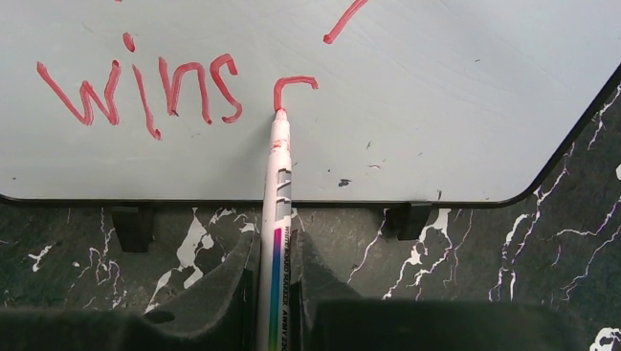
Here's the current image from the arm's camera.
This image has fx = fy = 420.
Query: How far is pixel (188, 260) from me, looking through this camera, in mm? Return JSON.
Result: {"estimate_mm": 239}
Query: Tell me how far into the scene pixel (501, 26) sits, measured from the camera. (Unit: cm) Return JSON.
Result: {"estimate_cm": 16.6}
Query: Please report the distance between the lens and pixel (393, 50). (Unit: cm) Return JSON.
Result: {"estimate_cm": 16.8}
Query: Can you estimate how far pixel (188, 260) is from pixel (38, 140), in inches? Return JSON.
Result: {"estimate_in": 4.0}
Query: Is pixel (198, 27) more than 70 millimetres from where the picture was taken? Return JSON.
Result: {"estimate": true}
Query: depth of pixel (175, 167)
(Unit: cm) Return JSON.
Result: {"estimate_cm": 19.9}
